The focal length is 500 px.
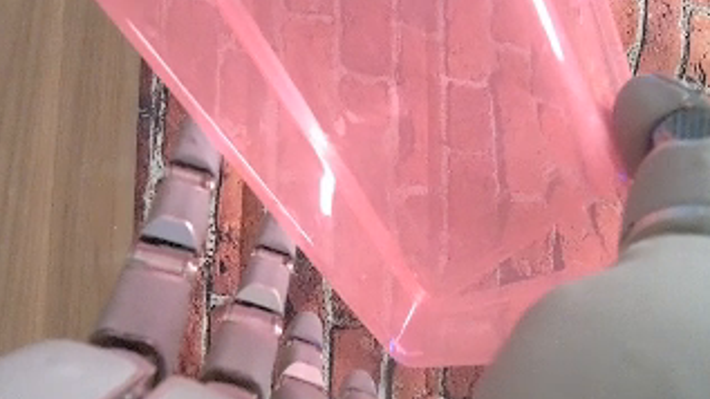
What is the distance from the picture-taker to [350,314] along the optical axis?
0.575m

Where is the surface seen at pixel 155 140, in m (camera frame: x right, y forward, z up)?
(-0.224, 0.593, 0.057)

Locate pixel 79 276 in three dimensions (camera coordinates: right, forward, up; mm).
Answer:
(-231, 425, -63)

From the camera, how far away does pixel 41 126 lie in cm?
38.5

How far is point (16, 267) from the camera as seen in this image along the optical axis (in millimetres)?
338

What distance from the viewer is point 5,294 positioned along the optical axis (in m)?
0.324

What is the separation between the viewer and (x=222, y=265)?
22.64 inches

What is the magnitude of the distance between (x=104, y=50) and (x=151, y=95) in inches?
3.81

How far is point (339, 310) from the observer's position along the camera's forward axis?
22.63 inches

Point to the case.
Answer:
(368, 77)

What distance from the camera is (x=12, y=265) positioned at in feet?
1.095

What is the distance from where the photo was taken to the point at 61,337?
1.266ft
